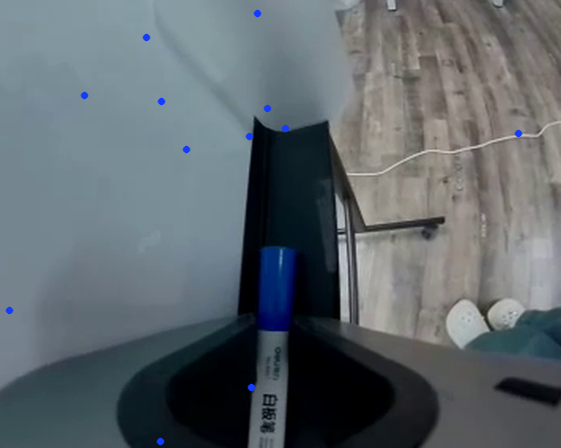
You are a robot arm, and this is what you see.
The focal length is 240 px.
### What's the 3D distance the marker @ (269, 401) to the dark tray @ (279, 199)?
Around 11 cm

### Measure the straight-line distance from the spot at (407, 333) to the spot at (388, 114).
Around 97 cm

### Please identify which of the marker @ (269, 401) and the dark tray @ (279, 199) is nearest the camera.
The marker

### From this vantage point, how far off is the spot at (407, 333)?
Around 78 cm

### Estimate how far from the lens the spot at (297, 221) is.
Around 13 cm

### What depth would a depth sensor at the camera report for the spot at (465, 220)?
Around 79 cm

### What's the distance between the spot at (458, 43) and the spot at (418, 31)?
Around 27 cm

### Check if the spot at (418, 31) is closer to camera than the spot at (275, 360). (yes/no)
No

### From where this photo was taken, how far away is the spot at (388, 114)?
Around 104 cm

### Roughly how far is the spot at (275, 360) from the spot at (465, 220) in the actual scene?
Around 98 cm

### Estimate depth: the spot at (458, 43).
Around 95 cm

